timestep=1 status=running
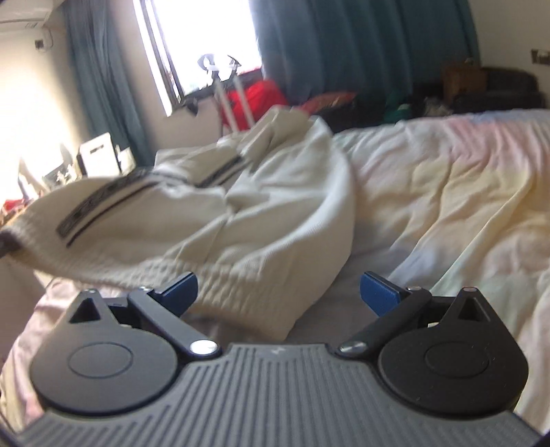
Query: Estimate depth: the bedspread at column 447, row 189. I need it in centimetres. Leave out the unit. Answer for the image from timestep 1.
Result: 35.9
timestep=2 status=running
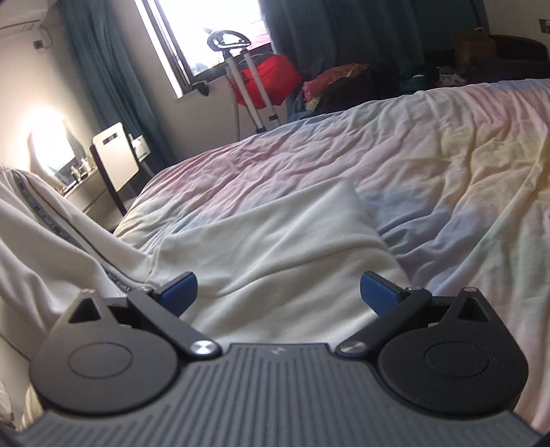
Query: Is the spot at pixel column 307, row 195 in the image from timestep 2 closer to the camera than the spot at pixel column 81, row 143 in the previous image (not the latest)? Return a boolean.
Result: true
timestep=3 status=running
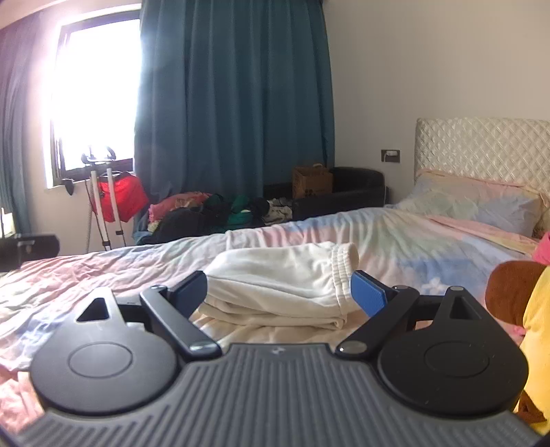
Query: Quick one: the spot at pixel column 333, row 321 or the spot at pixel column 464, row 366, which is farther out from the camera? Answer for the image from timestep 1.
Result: spot at pixel column 333, row 321
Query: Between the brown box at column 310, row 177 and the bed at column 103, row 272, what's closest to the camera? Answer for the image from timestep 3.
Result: bed
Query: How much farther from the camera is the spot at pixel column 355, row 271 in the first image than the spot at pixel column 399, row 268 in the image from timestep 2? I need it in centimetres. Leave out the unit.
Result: 7.3
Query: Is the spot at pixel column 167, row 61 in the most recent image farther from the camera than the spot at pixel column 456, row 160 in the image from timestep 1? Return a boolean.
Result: true
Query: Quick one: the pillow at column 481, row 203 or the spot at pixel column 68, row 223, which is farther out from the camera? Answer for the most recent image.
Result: spot at pixel column 68, row 223
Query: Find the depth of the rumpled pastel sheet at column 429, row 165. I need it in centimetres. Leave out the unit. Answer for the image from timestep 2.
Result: 35.4
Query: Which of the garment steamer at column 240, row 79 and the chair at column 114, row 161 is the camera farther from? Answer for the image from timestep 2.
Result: chair
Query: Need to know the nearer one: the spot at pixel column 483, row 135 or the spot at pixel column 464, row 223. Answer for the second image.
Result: spot at pixel column 464, row 223
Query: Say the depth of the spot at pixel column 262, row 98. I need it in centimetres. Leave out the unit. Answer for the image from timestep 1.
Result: 129.2
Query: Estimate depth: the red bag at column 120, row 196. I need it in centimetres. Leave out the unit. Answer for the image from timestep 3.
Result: 131.5
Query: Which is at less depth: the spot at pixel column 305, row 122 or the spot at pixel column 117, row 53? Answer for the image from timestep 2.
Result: spot at pixel column 305, row 122
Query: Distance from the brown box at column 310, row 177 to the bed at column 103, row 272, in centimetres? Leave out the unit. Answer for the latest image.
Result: 144.5
